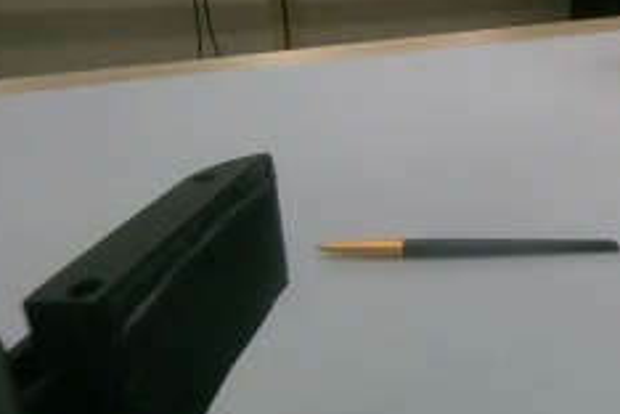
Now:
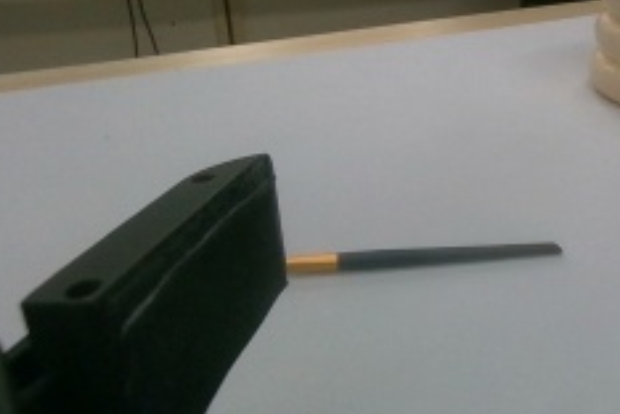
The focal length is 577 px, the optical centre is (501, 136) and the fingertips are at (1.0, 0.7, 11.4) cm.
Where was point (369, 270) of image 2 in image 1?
[431, 258]
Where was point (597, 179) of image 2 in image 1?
out of view
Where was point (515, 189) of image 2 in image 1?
[571, 189]
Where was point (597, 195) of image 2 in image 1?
out of view
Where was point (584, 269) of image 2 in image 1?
out of view
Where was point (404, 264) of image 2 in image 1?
[464, 253]
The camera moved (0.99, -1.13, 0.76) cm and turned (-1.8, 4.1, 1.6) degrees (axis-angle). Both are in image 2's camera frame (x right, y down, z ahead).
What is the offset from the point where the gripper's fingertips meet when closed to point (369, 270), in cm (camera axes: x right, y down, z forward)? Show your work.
Match in image 1: (431, 258)
Lens distortion: small
Corrected for the turn = (431, 258) rotated by (1.8, -4.1, -1.6) degrees = (392, 243)
Disparity in y = 243 - 270 = -27 px
Pixels from centre = 243 - 136 = 107 px
Depth = (focal length * move down - pixels from centre * move ahead) / disparity = (577 * (-1.13) - 107 * 0.76) / (-27) = (-652.01 - 81.32) / (-27) = -733.33 / (-27) = 27.2 cm
Right of the camera = (x - centre x) * depth / focal length = (369 - 501) * 27.2 / 577 = -6.2 cm
Down from the camera = (y - centre y) * depth / focal length = (270 - 136) * 27.2 / 577 = 6.3 cm
Offset = (right, down, depth) - fingertips = (-6.2, 6.3, 27.2) - (1.0, 0.7, 11.4) = (-7.2, 5.6, 15.8) cm
Would the fingertips close on that exact spot? no
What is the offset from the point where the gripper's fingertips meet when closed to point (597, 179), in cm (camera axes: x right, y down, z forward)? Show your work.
Match in image 1: out of view, so can't triangulate
Depth ≈ 35.6 cm
Right of the camera = (x - centre x) * depth / focal length = (597 - 501) * 35.6 / 577 = 5.9 cm
Down from the camera = (y - centre y) * depth / focal length = (179 - 136) * 35.6 / 577 = 2.7 cm
Offset = (right, down, depth) - fingertips = (5.9, 2.7, 35.6) - (1.0, 0.7, 11.4) = (4.9, 2.0, 24.2) cm
Would the fingertips close on that exact spot? no
